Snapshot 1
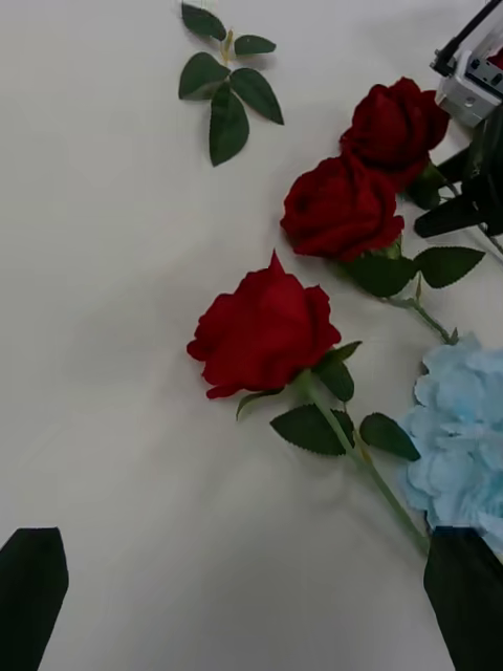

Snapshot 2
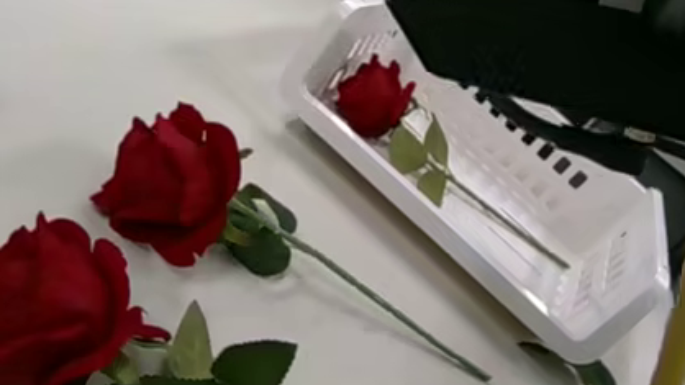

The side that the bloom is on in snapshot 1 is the right.
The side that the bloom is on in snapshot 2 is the left.
